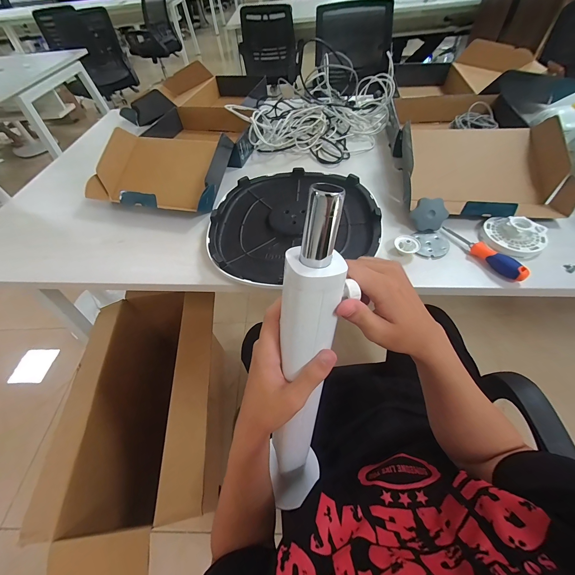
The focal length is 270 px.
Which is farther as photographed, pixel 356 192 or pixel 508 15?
pixel 508 15

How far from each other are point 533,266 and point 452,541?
1.793 feet

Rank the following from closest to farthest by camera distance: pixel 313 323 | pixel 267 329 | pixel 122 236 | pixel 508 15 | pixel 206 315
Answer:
1. pixel 313 323
2. pixel 267 329
3. pixel 122 236
4. pixel 206 315
5. pixel 508 15

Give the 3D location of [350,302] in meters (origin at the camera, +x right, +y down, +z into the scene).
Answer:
(0.051, 0.012, 0.218)

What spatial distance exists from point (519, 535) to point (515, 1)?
286.7 cm

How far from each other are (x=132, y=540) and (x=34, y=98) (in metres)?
2.593

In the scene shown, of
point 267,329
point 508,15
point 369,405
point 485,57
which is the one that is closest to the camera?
point 267,329

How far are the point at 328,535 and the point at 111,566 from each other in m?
0.681

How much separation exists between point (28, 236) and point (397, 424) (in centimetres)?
99.5

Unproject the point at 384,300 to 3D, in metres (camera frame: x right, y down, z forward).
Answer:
(0.086, 0.011, 0.235)

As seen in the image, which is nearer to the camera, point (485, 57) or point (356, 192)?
point (356, 192)

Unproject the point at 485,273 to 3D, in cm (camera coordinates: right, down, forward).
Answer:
(39.4, -2.7, 53.1)

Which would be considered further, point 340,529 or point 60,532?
point 60,532

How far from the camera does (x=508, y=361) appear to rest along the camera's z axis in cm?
130.2

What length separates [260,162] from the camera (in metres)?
0.883

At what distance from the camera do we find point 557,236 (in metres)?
0.552

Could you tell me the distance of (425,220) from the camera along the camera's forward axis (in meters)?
0.598

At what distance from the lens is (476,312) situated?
4.316 feet

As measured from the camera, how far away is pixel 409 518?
0.303 m

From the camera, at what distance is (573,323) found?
45.43 inches

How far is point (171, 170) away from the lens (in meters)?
0.868

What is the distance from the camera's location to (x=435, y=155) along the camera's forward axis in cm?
80.6

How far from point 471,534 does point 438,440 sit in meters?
0.128
